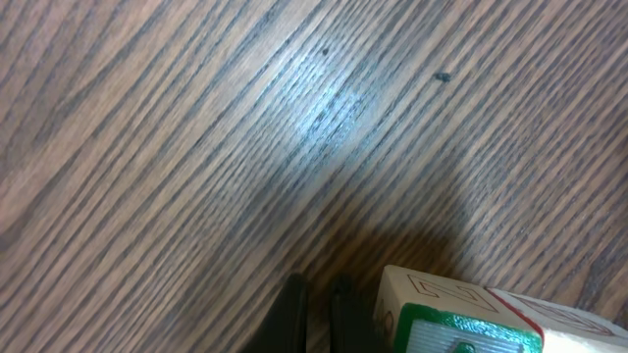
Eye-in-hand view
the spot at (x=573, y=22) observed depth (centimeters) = 9
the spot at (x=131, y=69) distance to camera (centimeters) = 11
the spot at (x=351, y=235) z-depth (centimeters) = 10
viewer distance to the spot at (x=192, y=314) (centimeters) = 10
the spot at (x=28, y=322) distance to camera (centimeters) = 11
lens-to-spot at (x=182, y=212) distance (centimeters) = 10
